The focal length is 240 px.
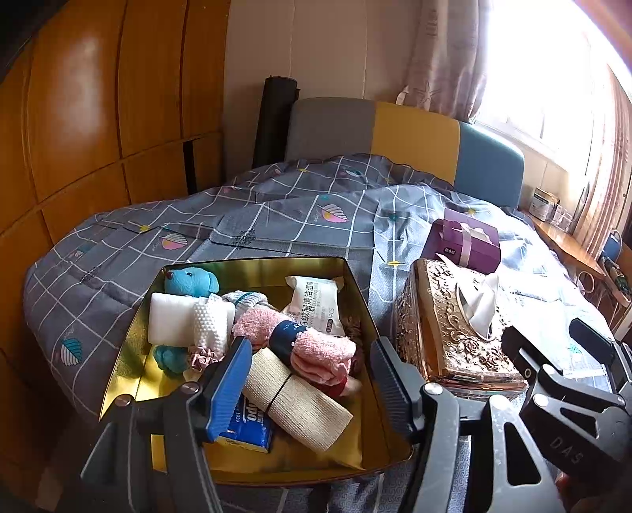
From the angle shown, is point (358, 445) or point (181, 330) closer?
point (358, 445)

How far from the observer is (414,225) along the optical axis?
568 millimetres

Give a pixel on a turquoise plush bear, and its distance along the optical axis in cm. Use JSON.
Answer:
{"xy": [191, 281], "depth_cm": 29.0}

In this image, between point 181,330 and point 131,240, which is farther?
point 131,240

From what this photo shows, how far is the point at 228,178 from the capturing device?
1422 millimetres

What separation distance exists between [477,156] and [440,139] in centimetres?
19.1

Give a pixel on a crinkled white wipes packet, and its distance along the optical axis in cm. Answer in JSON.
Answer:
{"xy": [316, 302], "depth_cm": 29.0}

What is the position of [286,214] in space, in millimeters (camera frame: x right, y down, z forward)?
(-56, -138, 542)

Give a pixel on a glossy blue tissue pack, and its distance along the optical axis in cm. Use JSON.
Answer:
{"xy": [247, 427], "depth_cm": 17.3}

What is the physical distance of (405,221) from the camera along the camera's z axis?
0.575m

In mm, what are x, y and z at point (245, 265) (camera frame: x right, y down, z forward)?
(-94, -13, 344)

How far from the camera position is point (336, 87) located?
0.984m

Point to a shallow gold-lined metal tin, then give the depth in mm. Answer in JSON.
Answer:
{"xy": [357, 304], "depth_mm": 296}

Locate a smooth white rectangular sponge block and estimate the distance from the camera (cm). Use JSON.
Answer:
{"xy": [170, 320], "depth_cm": 22.0}

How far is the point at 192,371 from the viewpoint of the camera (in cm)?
21.2

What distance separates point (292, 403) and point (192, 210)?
0.591 m

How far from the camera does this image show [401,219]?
0.586 metres

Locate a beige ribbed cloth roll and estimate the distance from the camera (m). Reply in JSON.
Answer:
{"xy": [296, 399], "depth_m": 0.185}

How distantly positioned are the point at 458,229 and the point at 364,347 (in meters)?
0.196

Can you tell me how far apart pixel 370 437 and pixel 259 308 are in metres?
0.182

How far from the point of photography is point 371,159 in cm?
88.8

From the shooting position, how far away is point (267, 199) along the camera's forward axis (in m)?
0.626

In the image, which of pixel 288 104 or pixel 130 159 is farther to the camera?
pixel 288 104
